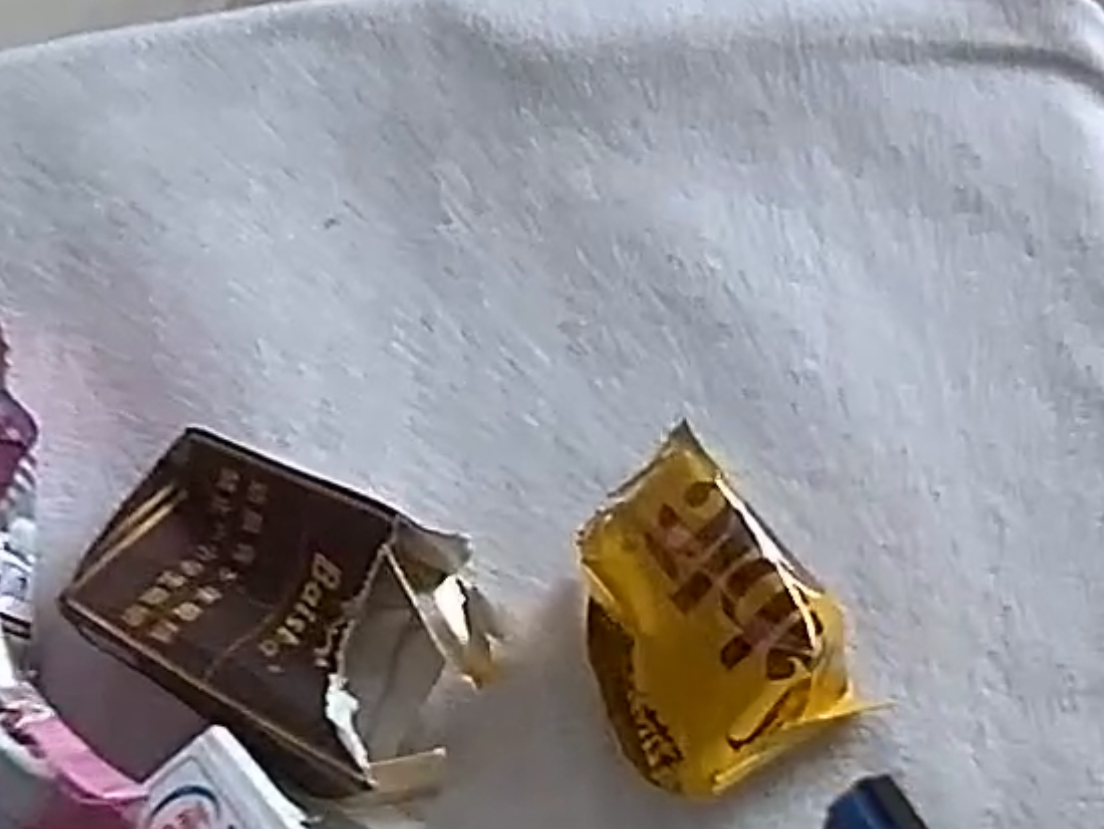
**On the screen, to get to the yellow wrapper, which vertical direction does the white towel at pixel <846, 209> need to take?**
down

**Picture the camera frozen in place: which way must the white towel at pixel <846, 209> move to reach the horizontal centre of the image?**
left

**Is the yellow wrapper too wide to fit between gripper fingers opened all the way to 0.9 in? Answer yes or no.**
yes

